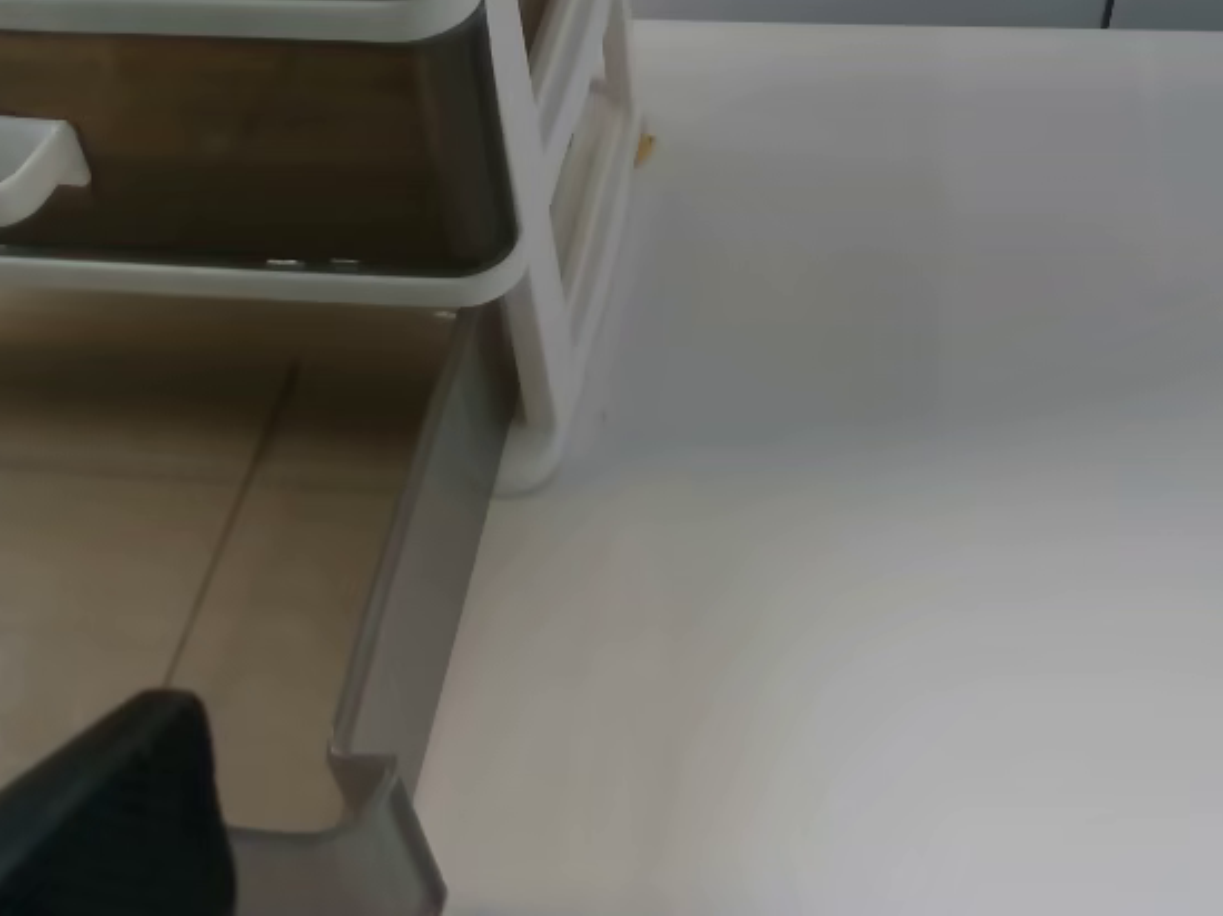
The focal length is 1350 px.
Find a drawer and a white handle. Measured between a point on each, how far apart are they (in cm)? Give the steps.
Drawer: pixel (234, 494), depth ≈ 45.4 cm
White handle: pixel (32, 158), depth ≈ 34.7 cm
Offset across the image ≈ 9.5 cm
Depth offset = 45.4 - 34.7 = 10.7 cm
Straight-line distance = sqrt(offset across the image^2 + depth offset^2) = sqrt(9.5^2 + 10.7^2) = 14.3 cm
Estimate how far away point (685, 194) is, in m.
0.556
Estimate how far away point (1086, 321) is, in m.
0.510
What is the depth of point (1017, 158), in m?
0.568
